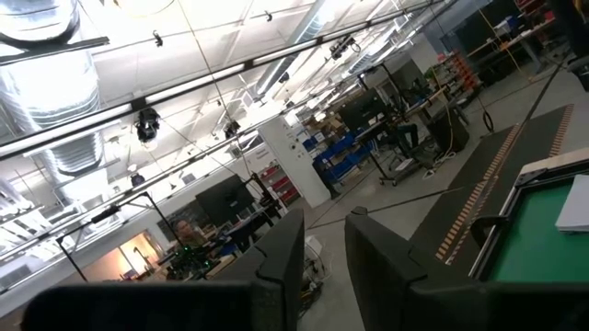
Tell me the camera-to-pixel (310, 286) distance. 2439 millimetres
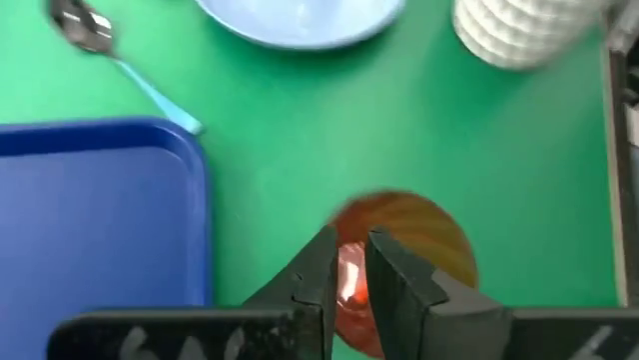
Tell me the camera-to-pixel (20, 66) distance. 289 millimetres
